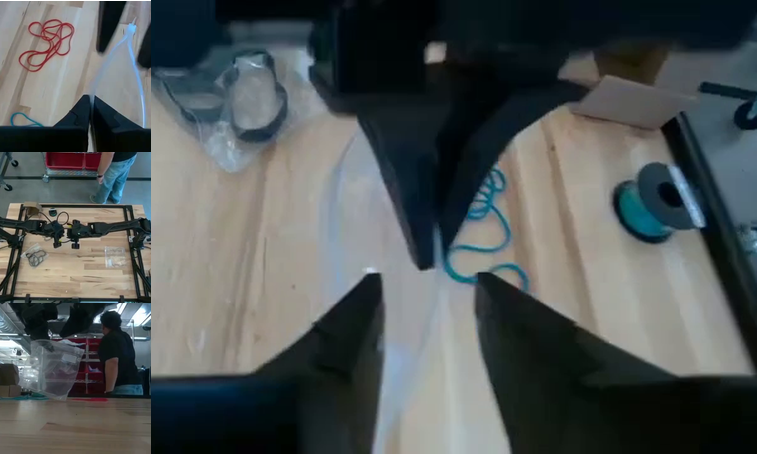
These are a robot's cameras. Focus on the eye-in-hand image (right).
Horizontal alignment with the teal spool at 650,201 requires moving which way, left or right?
It's right for the teal spool at 650,201.
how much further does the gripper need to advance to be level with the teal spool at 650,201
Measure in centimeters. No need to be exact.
It's 25 centimeters.
